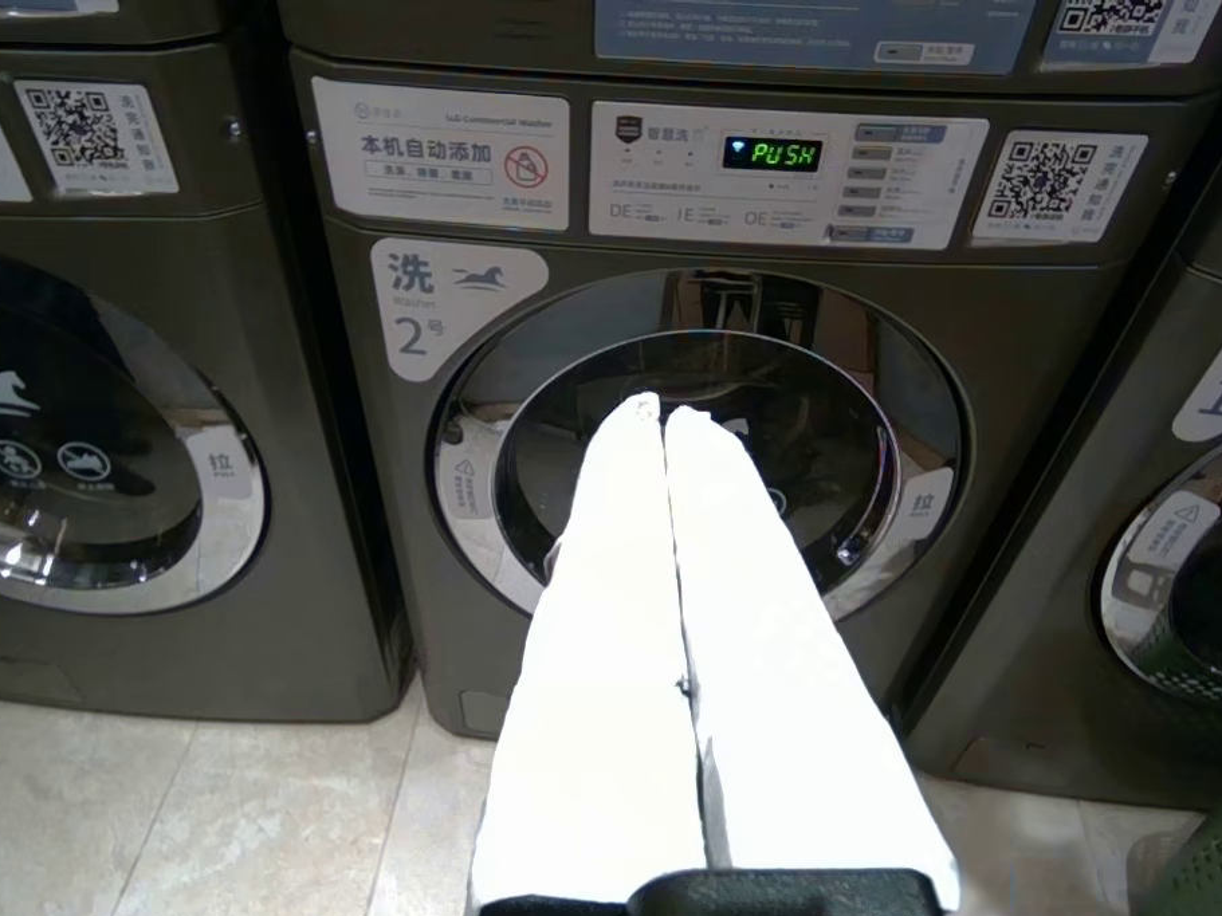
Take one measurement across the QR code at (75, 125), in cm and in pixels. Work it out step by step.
True size: about 5.8 cm
Edges: (74, 167), (76, 90)
Apparent size = sqrt((76 - 74)^2 + (167 - 90)^2) = 77 px
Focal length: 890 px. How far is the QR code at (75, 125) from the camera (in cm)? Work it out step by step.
Depth = focal length * true size / apparent size = 890 * 5.8 / 77 = 67.0 cm
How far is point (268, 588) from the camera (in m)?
1.088
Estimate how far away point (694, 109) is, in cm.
61.0
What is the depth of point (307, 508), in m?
0.987
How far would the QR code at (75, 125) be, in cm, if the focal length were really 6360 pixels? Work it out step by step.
Depth = focal length * true size / apparent size = 6360 * 5.8 / 77 = 479.1 cm
